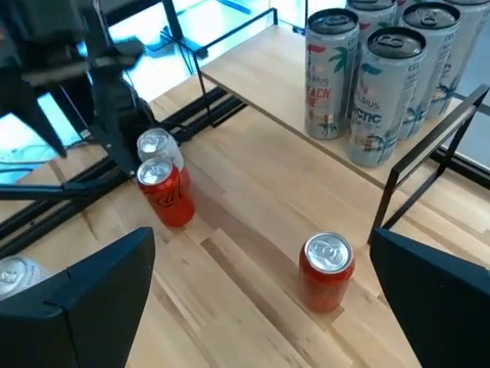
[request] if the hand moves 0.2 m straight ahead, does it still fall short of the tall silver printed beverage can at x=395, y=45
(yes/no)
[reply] yes
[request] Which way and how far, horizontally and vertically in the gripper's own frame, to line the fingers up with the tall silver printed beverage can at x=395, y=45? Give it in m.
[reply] 0.136 m to the right and 0.069 m up
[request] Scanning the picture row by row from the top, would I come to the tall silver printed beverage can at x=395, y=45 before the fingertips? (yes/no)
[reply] yes
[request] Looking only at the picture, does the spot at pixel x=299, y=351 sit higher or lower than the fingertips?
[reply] lower
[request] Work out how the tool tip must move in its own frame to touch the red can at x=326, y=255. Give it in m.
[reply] 0.088 m to the right, 0.155 m down and 0.231 m forward
